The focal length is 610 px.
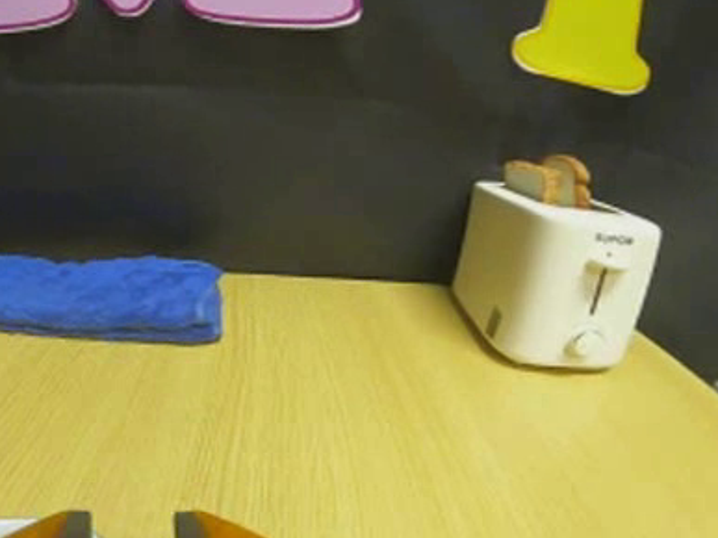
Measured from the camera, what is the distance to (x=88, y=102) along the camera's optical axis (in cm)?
52.0

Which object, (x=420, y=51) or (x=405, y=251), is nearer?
(x=420, y=51)

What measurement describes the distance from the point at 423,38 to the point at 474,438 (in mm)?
408

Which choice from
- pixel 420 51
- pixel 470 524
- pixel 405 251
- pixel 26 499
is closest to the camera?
pixel 26 499

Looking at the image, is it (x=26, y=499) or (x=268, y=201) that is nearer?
(x=26, y=499)

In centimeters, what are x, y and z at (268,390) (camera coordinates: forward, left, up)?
(41.4, 6.3, -9.8)

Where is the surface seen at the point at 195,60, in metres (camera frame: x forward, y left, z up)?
(0.521, 0.141, 0.228)

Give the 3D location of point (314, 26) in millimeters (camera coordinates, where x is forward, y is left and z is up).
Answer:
(523, 24, 257)

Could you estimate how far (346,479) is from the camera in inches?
12.80

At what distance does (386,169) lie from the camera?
61.6 cm

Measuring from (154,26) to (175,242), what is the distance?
0.26m

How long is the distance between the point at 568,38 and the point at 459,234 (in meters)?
0.28

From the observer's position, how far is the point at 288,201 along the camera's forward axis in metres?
0.61

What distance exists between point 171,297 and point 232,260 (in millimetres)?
146

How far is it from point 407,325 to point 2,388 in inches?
14.44

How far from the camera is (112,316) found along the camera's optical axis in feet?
1.50

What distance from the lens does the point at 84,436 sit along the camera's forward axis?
1.038 ft

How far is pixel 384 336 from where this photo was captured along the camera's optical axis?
537mm

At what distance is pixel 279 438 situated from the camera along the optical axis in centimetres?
35.4

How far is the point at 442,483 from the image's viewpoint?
334 mm

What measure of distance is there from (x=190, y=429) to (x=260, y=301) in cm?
24.5

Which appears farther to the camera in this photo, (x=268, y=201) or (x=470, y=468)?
(x=268, y=201)

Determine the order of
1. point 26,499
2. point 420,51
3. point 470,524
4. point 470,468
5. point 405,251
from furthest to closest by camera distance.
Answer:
point 405,251 → point 420,51 → point 470,468 → point 470,524 → point 26,499
